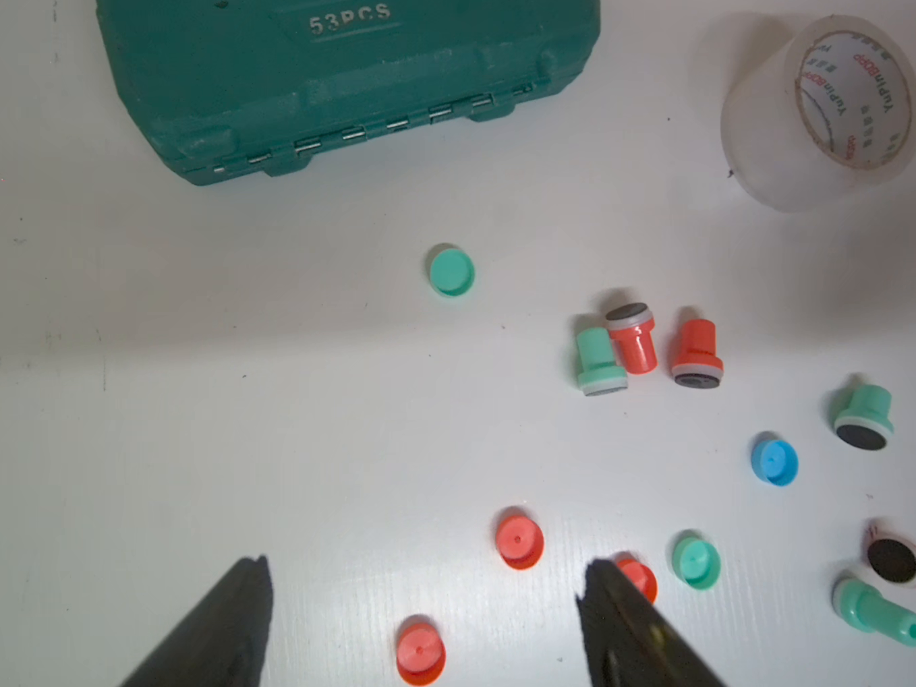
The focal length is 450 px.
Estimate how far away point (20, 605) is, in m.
0.221
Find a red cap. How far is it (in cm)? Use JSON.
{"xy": [421, 652], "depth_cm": 24.3}
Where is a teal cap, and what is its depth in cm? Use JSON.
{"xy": [695, 559], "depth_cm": 27.0}
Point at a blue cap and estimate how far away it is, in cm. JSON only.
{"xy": [772, 456], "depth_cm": 28.4}
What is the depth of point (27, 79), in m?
0.245
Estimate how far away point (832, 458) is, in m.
0.291
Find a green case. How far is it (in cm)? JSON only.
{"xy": [295, 40], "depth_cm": 21.2}
